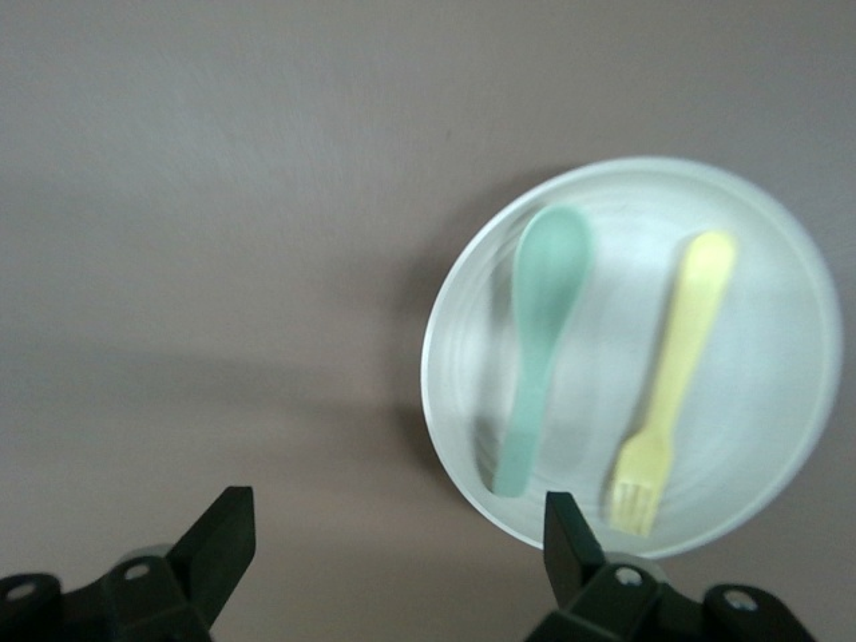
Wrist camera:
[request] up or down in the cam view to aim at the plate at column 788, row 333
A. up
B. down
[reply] A
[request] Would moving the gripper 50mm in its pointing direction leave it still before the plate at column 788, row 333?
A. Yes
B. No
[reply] A
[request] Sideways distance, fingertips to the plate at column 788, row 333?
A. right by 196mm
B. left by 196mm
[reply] A
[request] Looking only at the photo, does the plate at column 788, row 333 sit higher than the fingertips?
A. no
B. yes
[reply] B
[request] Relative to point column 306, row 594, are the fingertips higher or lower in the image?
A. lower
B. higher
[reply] B
